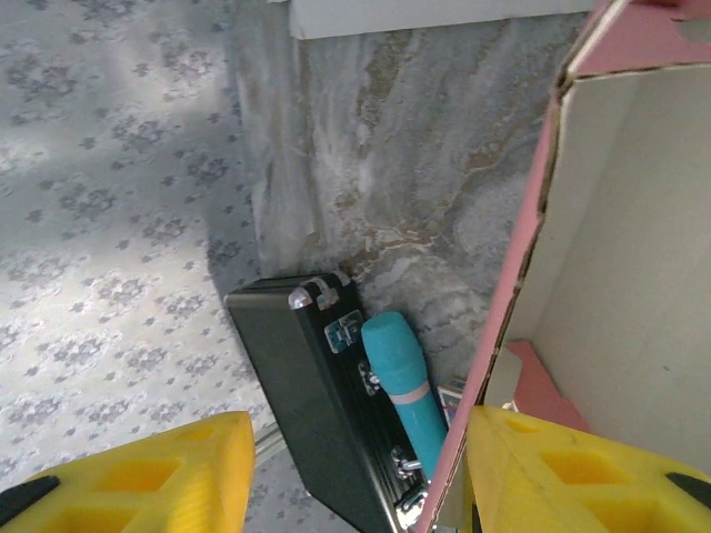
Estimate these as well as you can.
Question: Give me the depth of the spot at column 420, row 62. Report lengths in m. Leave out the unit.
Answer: 0.264

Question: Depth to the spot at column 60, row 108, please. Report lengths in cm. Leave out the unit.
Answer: 38.7

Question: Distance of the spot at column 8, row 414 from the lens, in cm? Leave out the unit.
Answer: 48.5

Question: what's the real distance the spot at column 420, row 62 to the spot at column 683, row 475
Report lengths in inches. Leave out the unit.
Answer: 10.0

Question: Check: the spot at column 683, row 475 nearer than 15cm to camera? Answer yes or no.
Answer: yes

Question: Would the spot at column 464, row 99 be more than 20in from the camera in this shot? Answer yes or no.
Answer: no

